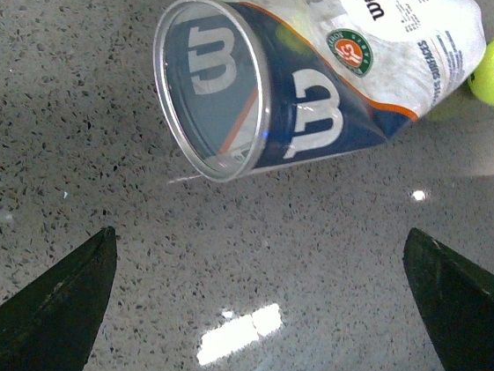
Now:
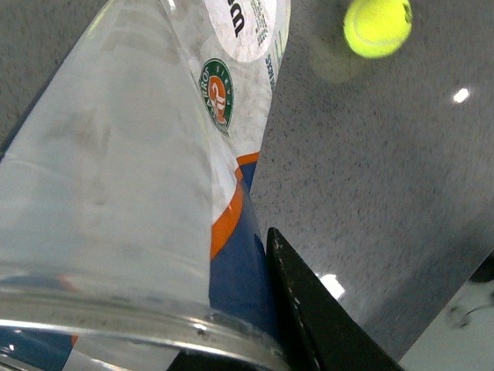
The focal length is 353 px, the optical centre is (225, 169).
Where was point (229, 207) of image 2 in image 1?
moved
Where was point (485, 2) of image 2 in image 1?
out of view
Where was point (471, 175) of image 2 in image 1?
out of view
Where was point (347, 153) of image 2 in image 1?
[454, 199]
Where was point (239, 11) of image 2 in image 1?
moved
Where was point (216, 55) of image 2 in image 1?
moved
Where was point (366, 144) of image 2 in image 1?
[470, 198]
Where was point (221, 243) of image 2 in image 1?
moved
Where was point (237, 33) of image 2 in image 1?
moved
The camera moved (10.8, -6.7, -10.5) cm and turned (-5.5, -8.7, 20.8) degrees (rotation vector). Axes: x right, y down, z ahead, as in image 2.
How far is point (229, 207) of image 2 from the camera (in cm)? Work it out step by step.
Same point in image 1: it moved, so can't triangulate
Depth by eye ≈ 8.1 cm
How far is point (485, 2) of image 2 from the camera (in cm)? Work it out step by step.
Same point in image 1: out of view, so can't triangulate
Depth by eye ≈ 49.8 cm
